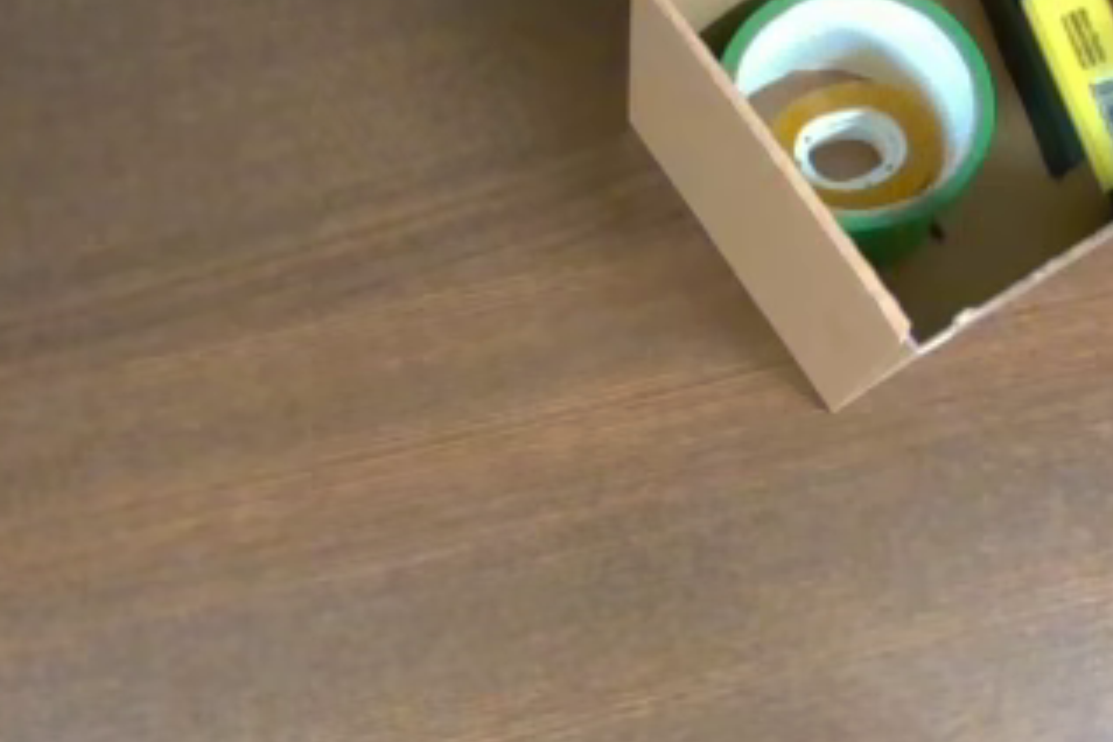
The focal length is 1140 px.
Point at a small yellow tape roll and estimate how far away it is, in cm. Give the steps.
Location: (873, 113)
Opposite edges: (837, 86), (897, 205)
Apparent span = √((897 - 837)² + (205 - 86)²) = 133 px
True span ≈ 4.8 cm
Depth = focal length × true span / apparent span = 1140 × 4.8 / 133 = 41.1 cm
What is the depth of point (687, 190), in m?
0.413
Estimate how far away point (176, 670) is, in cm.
40.2
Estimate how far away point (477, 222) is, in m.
0.426
